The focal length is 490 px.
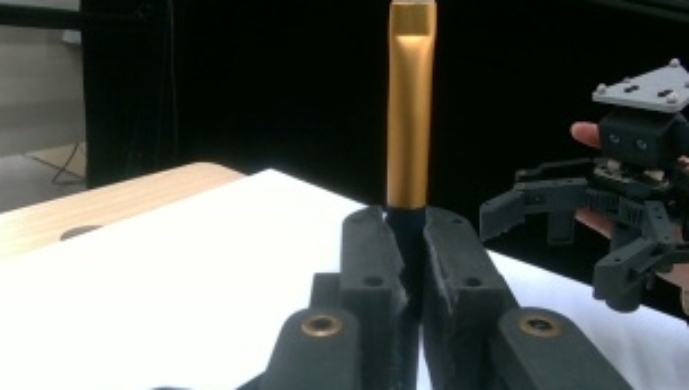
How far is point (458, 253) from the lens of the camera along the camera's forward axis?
0.286ft

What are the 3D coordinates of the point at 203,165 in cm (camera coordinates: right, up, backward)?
(-18.7, 3.8, -65.8)

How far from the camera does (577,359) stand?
0.061 metres

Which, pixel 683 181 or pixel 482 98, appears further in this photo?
pixel 482 98

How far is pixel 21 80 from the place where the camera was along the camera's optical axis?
149.2 cm

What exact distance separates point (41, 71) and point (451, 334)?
1.792 metres

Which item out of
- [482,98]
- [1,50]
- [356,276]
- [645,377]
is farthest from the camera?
[1,50]

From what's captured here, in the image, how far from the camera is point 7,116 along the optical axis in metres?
1.492

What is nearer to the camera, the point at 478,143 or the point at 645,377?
the point at 645,377

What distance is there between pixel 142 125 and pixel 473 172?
0.945m

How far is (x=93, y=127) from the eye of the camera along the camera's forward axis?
1.318 metres

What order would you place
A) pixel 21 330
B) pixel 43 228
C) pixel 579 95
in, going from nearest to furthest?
pixel 21 330, pixel 43 228, pixel 579 95

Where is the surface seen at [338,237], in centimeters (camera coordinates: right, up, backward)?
(-0.5, -4.3, -49.2)

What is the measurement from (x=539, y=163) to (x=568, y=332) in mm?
1150

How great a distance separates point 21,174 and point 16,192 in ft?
0.340

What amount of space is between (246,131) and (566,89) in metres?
0.920

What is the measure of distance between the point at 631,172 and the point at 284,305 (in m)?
0.259

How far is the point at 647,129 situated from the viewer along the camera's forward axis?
0.949 ft

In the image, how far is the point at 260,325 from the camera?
0.339m

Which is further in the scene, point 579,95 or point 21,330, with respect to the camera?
point 579,95

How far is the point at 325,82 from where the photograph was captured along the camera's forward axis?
1.365 m

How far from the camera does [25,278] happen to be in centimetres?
33.2

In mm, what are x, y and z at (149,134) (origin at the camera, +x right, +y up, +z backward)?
(-569, 176, -1450)
